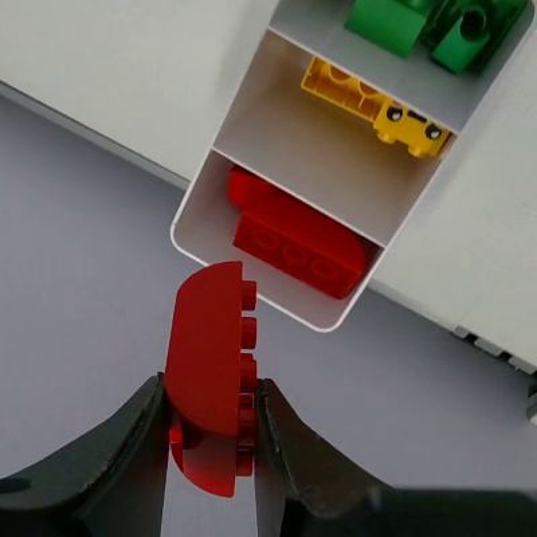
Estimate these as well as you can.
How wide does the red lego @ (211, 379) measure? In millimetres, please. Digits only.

24

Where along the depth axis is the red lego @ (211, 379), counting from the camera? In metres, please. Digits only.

0.132

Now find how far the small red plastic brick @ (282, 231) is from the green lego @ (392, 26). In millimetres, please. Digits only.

101

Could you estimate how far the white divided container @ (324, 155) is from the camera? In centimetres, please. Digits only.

26.0

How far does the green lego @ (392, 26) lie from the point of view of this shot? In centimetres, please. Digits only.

22.8

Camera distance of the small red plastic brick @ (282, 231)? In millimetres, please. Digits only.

246

